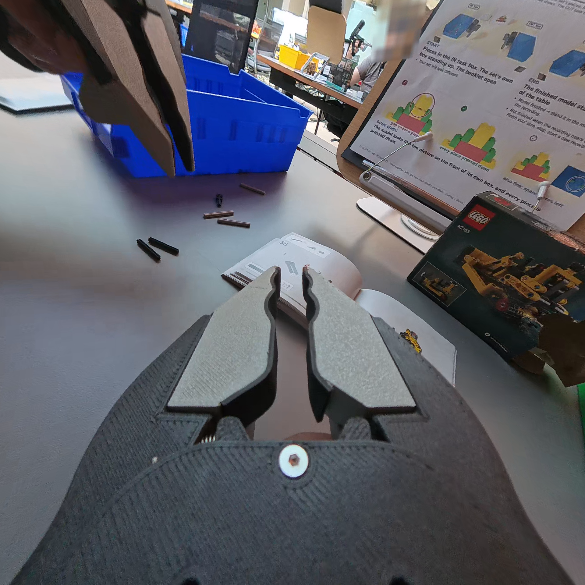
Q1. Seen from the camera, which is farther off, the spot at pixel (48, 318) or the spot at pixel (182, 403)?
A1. spot at pixel (48, 318)

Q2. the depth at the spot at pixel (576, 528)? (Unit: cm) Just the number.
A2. 17.3

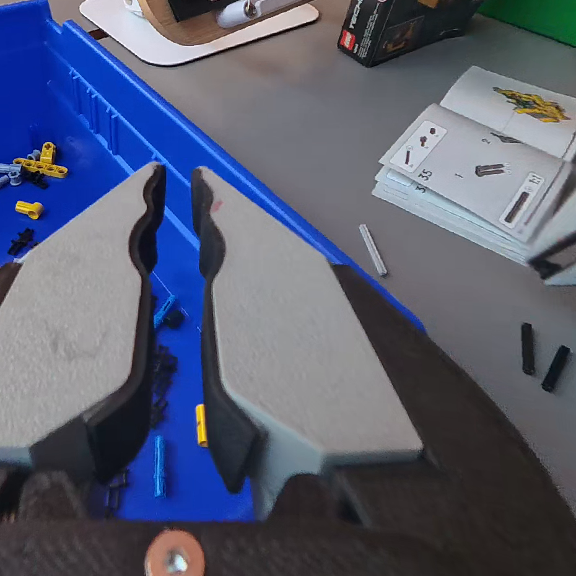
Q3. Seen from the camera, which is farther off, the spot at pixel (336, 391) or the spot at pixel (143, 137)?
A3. spot at pixel (143, 137)

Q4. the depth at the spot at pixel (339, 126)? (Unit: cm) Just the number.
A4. 40.5

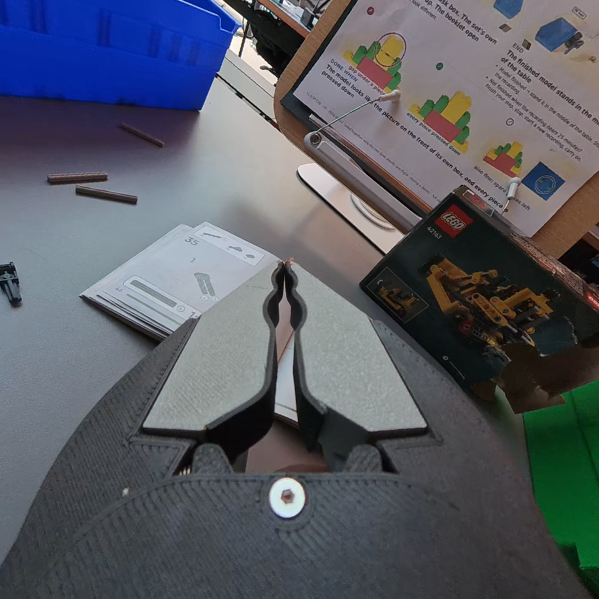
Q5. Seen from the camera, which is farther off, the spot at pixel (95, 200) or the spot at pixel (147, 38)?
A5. spot at pixel (147, 38)

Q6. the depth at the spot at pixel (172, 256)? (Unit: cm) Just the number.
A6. 19.9

